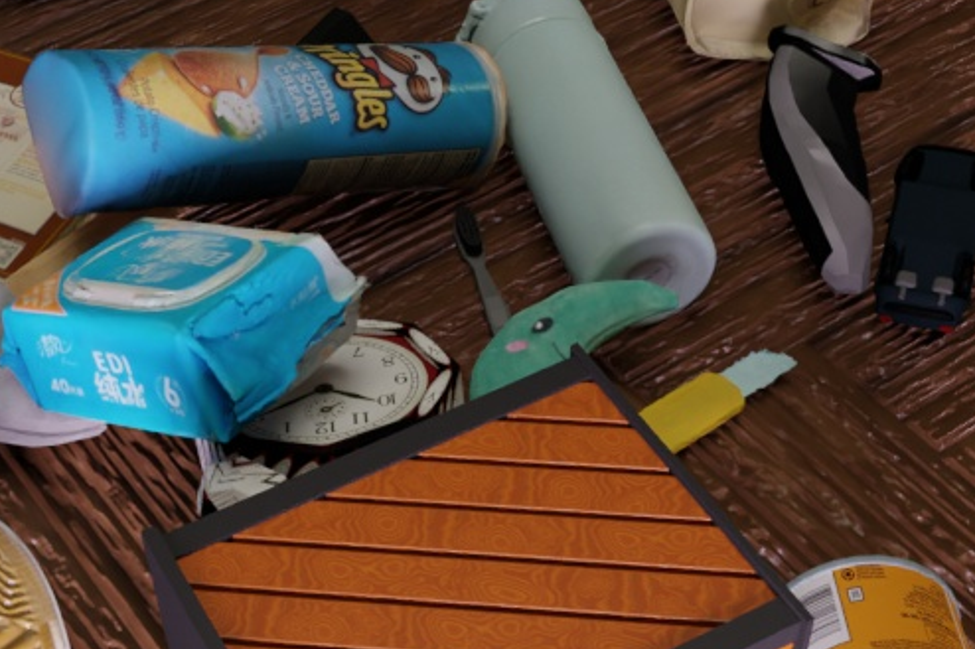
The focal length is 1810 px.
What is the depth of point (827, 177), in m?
0.843
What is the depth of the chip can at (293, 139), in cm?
83.8
